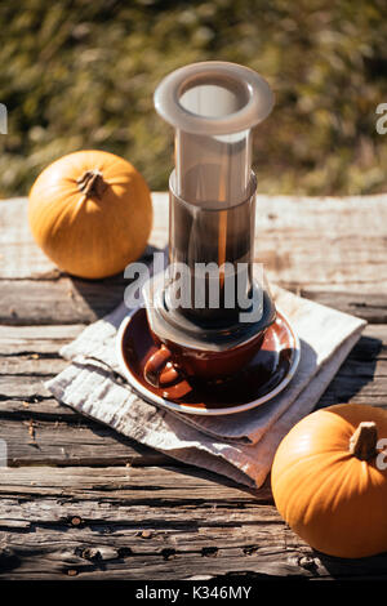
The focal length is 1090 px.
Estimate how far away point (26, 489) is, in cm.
89.6
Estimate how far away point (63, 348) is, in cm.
99.9
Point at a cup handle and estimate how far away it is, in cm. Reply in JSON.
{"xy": [160, 369], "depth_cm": 90.3}
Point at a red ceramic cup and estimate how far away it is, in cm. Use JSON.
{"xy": [198, 361], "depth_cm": 88.7}
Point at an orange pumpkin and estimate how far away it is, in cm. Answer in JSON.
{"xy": [90, 213], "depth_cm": 104.1}
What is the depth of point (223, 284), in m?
0.849
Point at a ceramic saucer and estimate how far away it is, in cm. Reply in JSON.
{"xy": [213, 393], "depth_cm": 92.1}
